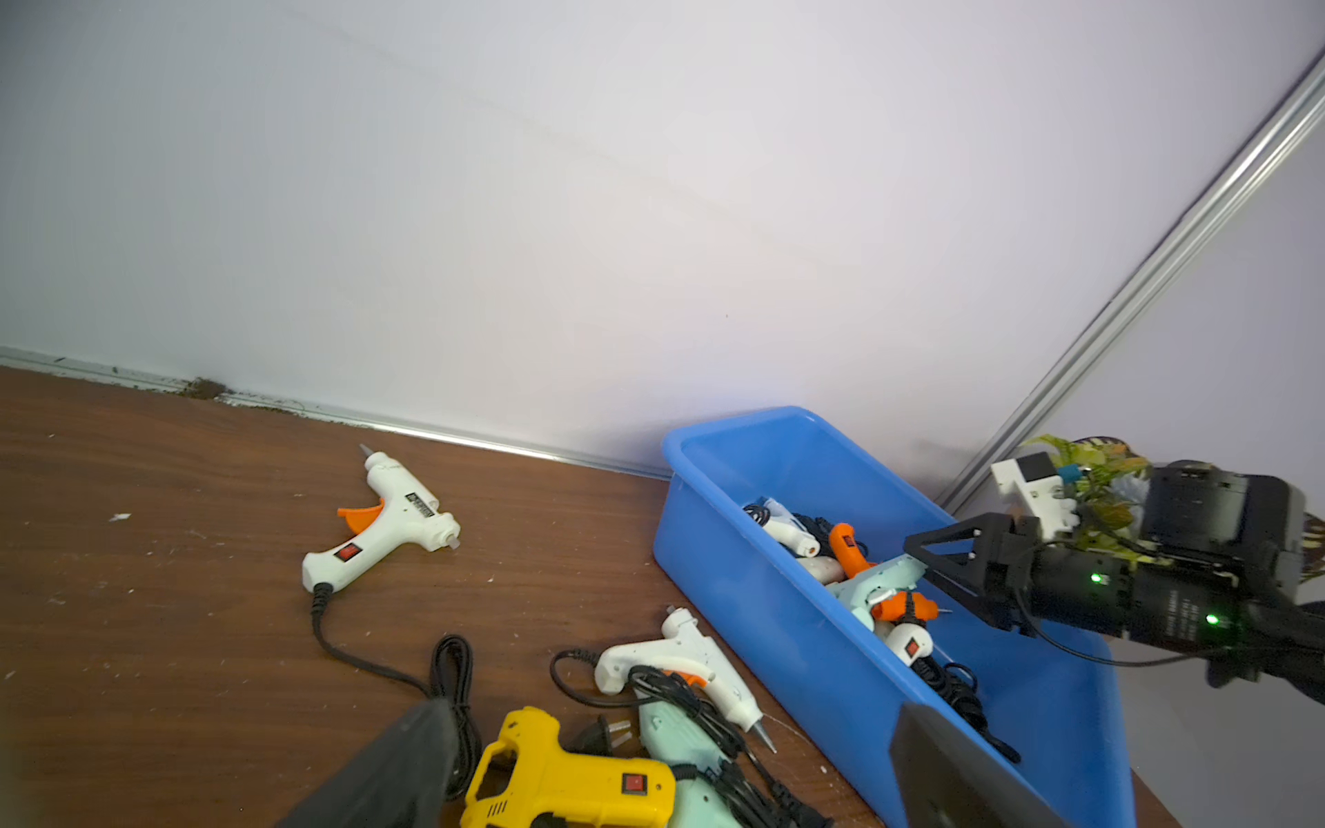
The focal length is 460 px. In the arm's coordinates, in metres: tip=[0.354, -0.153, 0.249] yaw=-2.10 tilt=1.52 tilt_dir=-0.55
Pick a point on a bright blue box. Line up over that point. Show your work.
Bright blue box: pixel (821, 662)
Going straight down, the gripper lands: below the image
Error right in the image ≈ 0.192 m
Error up in the image ≈ 0.168 m
Image right, in the arm's axes = (cos(yaw), sin(yaw)) = (cos(-2.10), sin(-2.10)) = (-0.505, -0.863)
Image up, in the arm's axes = (-sin(yaw), cos(yaw)) = (0.863, -0.505)
Move = error right × image right + error up × image up = 0.192 × (-0.505, -0.863) + 0.168 × (0.863, -0.505) = (0.048, -0.251) m
Goal = tip + move = (0.354, -0.153) + (0.048, -0.251) = (0.402, -0.404) m
Distance to move = √(0.048² + (-0.251)²) = 0.256 m
Lined up before the move (within 0.02 m)? 0.256 ≥ 0.02, so no
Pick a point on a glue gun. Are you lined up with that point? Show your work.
Glue gun: pixel (407, 519)
Going straight down, the gripper lands: below the image
Error right in the image ≈ -0.134 m
Error up in the image ≈ 0.239 m
Image right, in the arm's axes = (cos(yaw), sin(yaw)) = (cos(-2.10), sin(-2.10)) = (-0.505, -0.863)
Image up, in the arm's axes = (-sin(yaw), cos(yaw)) = (0.863, -0.505)
Move = error right × image right + error up × image up = -0.134 × (-0.505, -0.863) + 0.239 × (0.863, -0.505) = (0.274, -0.005) m
Goal = tip + move = (0.354, -0.153) + (0.274, -0.005) = (0.628, -0.158) m
Distance to move = √(0.274² + (-0.005)²) = 0.274 m
Lined up (within 0.02 m)? 0.274 ≥ 0.02, so no
